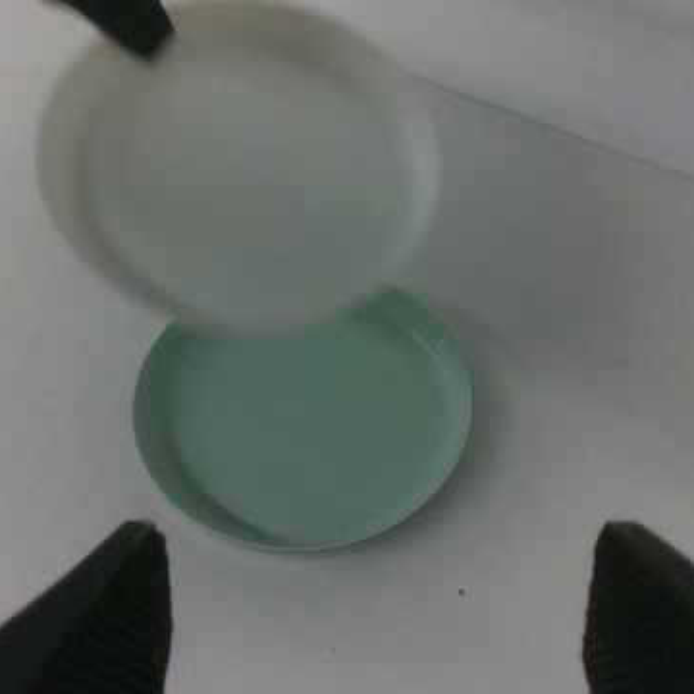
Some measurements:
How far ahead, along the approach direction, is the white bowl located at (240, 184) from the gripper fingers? roughly 32.3 centimetres
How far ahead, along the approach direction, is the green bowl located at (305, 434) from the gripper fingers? roughly 33.1 centimetres
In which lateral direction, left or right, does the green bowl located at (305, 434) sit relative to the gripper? left
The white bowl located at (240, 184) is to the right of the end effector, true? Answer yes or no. no
